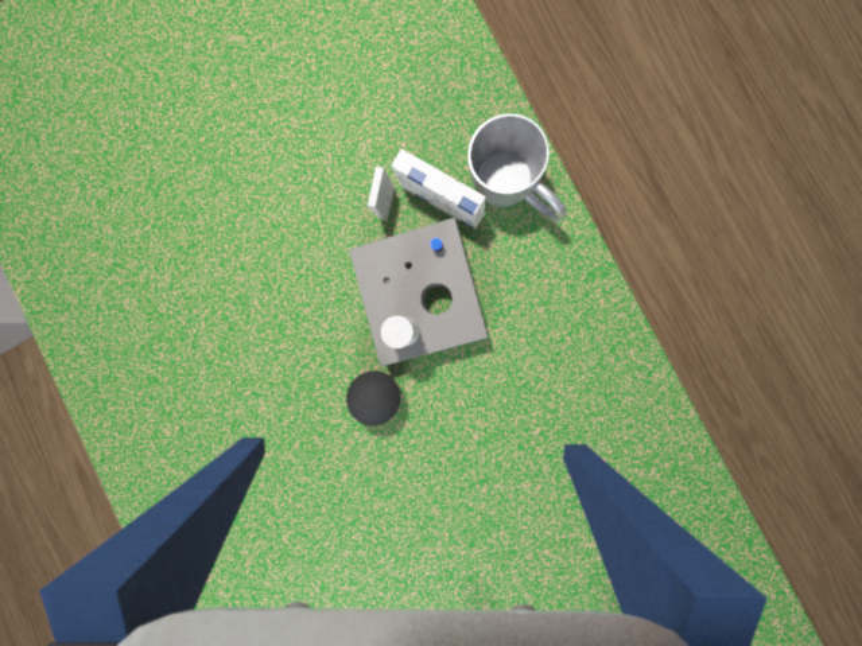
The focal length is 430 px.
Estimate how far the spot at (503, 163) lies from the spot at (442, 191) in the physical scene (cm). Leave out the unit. 10
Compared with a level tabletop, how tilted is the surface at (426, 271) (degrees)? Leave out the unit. 0
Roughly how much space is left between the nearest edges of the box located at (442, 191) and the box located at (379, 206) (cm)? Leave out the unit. 1
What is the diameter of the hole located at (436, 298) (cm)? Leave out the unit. 3
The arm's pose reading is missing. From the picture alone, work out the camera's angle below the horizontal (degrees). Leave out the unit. 84
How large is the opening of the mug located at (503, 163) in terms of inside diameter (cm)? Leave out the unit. 7
